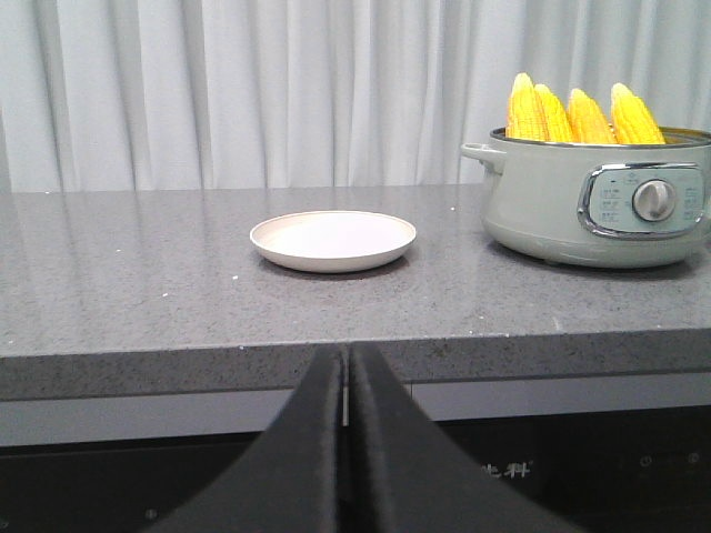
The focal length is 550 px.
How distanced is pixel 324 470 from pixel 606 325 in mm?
453

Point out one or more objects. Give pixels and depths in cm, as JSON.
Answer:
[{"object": "cream plate", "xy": [333, 239], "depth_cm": 68.6}]

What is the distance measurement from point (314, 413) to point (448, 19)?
1002 millimetres

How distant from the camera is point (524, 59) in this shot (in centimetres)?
100.6

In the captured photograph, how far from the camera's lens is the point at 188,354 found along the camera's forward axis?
0.439 metres

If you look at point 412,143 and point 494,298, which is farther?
point 412,143

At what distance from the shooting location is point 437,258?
2.086ft

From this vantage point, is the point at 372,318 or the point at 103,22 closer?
the point at 372,318

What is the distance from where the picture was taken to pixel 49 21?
0.956 meters

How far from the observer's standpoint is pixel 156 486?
48.3cm

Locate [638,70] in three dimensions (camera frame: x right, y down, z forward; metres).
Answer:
(0.537, -0.316, 1.014)

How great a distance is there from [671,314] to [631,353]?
0.056 m

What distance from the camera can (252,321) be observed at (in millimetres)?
482

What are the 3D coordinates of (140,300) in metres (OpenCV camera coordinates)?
(-0.193, 0.054, 0.531)

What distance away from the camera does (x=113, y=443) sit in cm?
46.9

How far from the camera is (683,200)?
0.529 m

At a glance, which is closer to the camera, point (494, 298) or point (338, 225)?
point (494, 298)

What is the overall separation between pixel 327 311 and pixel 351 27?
25.68 inches
